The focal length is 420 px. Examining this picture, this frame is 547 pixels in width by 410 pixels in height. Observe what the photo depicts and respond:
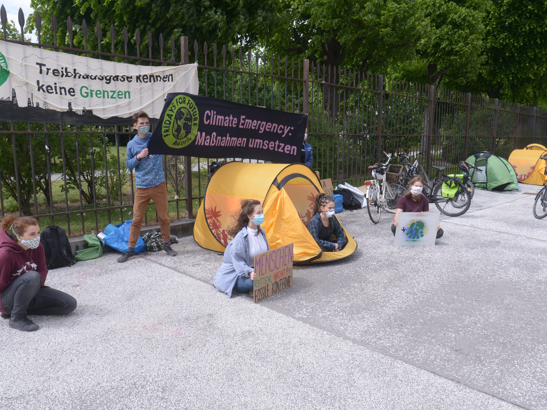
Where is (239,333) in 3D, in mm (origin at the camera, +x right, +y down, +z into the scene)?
(-282, 1072, 3514)

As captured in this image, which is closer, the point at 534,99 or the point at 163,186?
the point at 163,186

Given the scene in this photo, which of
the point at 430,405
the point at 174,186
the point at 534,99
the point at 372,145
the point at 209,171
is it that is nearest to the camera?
the point at 430,405

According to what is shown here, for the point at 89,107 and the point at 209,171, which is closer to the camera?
the point at 89,107

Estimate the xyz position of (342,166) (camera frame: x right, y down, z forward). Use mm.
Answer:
(1581, -882, 9609)

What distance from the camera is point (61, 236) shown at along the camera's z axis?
514 cm

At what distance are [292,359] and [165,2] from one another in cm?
872

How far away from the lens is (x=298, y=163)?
19.5ft

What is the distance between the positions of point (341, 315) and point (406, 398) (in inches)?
49.8

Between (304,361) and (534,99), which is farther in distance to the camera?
(534,99)

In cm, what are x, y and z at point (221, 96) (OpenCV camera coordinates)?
(-217, -456, 1766)

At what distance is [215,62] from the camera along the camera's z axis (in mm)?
6562

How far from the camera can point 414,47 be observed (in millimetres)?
17812

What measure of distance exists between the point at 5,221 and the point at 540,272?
579 cm

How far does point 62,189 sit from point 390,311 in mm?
6129

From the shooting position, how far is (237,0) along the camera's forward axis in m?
9.68

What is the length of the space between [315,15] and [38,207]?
13.0 metres

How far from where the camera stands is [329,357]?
3.14 meters

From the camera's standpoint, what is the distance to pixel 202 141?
6000 mm

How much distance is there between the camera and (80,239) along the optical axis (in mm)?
5578

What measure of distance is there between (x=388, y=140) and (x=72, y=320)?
29.0 feet

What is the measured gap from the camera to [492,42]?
21688 mm

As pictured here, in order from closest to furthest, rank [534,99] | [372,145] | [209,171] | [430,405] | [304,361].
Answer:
[430,405] → [304,361] → [209,171] → [372,145] → [534,99]
